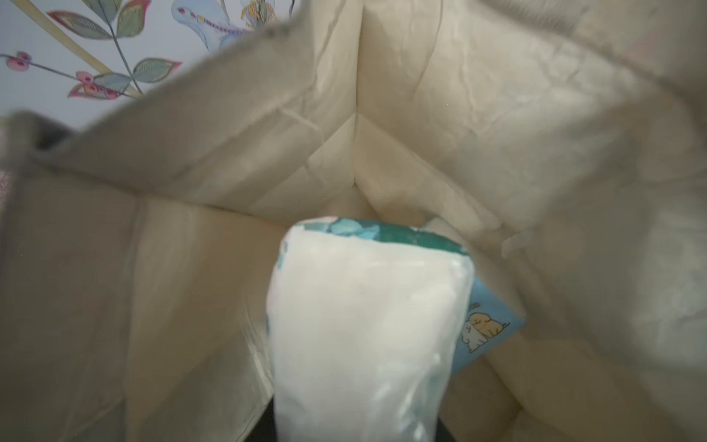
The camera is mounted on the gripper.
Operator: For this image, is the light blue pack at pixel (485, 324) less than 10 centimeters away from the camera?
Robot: no
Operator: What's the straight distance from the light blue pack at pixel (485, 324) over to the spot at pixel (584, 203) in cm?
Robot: approx. 10.3 centimeters
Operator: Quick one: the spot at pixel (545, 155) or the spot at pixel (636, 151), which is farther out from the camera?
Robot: the spot at pixel (545, 155)
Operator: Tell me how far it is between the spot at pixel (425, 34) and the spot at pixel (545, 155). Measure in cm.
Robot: approx. 8.6 centimeters
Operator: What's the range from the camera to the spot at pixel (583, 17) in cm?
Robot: approx. 9.1 centimeters
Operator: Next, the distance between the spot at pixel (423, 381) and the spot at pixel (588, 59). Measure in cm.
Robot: approx. 12.8 centimeters
